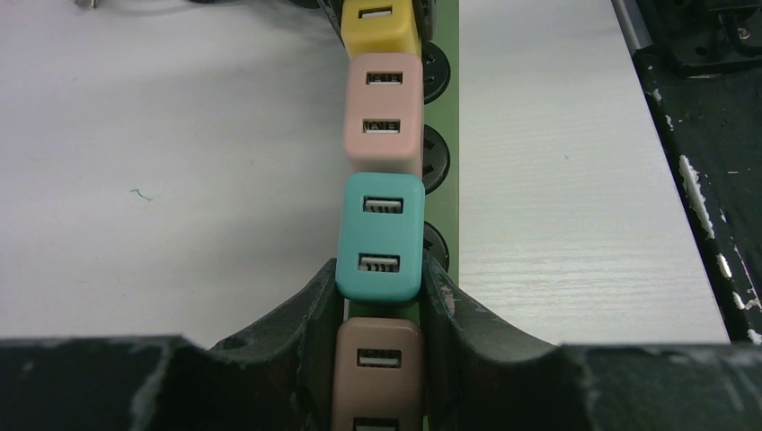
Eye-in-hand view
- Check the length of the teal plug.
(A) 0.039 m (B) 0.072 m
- A
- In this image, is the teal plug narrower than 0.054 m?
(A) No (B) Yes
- B
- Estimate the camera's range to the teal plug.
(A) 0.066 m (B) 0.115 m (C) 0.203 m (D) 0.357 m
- B
